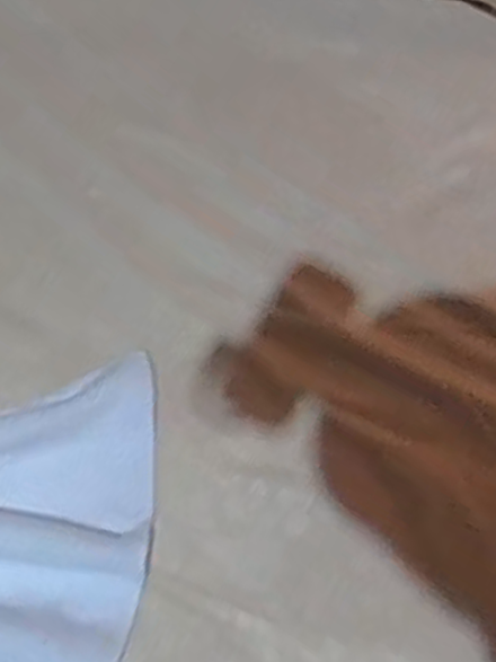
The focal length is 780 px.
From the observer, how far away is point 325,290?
0.650 metres

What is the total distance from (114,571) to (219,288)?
9.20 inches

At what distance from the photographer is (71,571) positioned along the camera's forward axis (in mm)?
566

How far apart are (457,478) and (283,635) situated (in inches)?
6.72

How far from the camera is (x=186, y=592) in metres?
0.570

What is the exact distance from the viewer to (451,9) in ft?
2.487

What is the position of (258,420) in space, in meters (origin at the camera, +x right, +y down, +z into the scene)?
(0.008, 0.067, 0.617)

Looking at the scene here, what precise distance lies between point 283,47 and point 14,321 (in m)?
0.358

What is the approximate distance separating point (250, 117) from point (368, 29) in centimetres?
16.2

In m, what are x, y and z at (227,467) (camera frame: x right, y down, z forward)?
(-0.016, 0.100, 0.599)

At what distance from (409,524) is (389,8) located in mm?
498

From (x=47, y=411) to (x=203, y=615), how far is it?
186 millimetres

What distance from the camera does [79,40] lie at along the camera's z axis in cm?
73.2

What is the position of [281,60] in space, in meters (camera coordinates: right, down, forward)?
(0.032, -0.260, 0.725)

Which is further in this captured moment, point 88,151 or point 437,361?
point 88,151

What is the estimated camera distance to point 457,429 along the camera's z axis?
0.618 m

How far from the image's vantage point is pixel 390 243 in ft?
2.269

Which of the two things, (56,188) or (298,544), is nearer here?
(298,544)

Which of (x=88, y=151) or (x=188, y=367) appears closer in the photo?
(x=188, y=367)

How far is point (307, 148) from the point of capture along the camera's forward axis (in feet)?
2.307

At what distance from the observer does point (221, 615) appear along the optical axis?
56.6 cm
